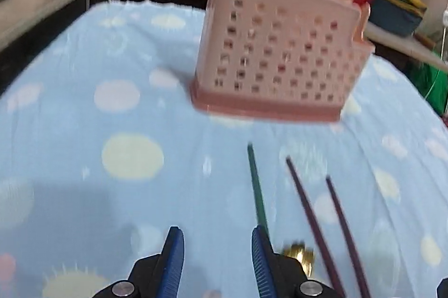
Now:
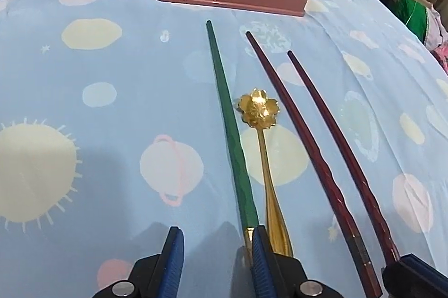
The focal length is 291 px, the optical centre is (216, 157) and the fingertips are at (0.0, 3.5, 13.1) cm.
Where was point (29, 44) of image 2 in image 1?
[67, 162]
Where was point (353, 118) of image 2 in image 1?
[379, 253]
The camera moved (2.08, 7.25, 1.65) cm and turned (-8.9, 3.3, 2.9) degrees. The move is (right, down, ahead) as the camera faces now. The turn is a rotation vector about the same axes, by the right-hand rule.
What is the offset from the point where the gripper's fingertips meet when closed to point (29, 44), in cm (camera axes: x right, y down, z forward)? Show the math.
Same point in image 1: (67, 162)
Lens distortion: too large to triangulate
Estimated depth ~ 19.4 cm
Right of the camera ~ -15.8 cm
Down from the camera ~ -9.6 cm
From the fingertips = (right, down, depth) - fingertips = (-15.8, -9.6, 19.4) - (0.0, 3.5, 13.1) = (-15.8, -13.1, 6.3) cm
Would closing now pinch that exact spot? no
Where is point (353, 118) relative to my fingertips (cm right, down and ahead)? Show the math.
Same point in image 1: (379, 253)
Lens distortion: too large to triangulate
Estimated depth ~ 21.3 cm
Right of the camera ~ 11.0 cm
Down from the camera ~ -3.2 cm
From the fingertips = (right, down, depth) - fingertips = (11.0, -3.2, 21.3) - (0.0, 3.5, 13.1) = (11.0, -6.7, 8.2) cm
Would closing now pinch that exact spot? no
